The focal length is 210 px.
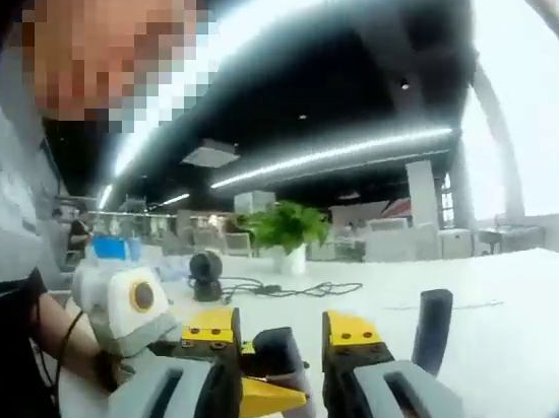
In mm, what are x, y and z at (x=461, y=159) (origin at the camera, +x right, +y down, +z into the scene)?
(3570, -974, 3020)

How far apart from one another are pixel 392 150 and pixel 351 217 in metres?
1.825

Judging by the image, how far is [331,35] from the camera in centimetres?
153.8

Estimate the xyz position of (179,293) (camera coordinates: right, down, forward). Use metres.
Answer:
(-0.314, 0.263, 0.582)

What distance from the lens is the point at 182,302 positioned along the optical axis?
0.504 metres

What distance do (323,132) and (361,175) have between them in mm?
1873

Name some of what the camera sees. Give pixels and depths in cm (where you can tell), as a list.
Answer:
- dark cylinder [432, 328]: 12.8 cm
- cable [271, 288]
- potted plant [287, 229]: 86.0 cm
- dark cap [283, 355]

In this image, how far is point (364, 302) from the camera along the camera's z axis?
459mm

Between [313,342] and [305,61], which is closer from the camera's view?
[313,342]

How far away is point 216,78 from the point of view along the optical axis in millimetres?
2142

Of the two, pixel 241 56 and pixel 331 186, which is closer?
pixel 241 56

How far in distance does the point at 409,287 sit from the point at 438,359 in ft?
1.509

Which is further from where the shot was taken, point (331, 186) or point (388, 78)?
point (331, 186)

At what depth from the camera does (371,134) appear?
3368 millimetres

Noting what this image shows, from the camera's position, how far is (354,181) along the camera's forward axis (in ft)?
15.923

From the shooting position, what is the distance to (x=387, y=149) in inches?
150.44

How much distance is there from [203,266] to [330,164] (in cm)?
437.8

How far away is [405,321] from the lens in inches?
12.46
